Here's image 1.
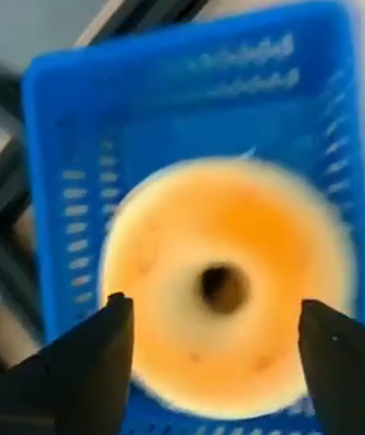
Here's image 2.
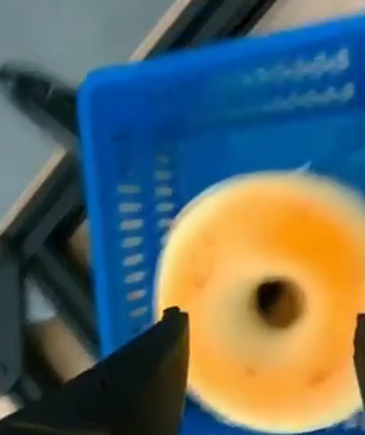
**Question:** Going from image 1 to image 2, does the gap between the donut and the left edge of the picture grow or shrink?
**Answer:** grow

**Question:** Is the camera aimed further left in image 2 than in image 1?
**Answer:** yes

